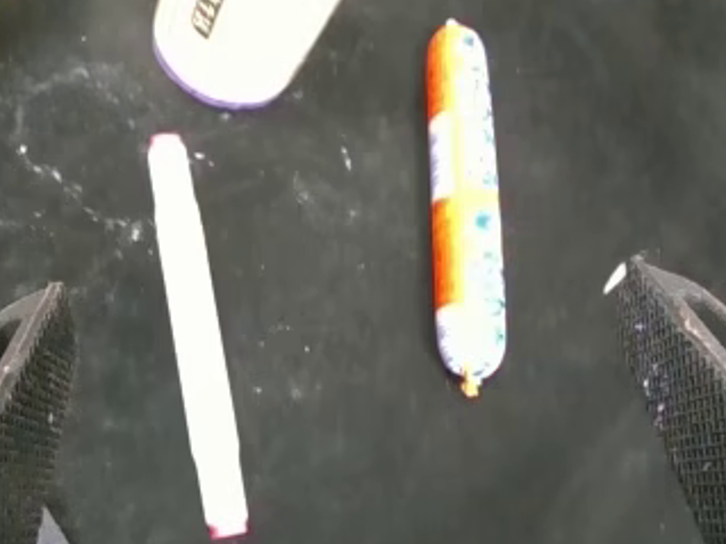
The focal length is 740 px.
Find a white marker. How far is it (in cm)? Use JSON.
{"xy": [176, 210], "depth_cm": 28.3}
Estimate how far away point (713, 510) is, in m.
0.093
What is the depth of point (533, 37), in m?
0.388
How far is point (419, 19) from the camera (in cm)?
36.3
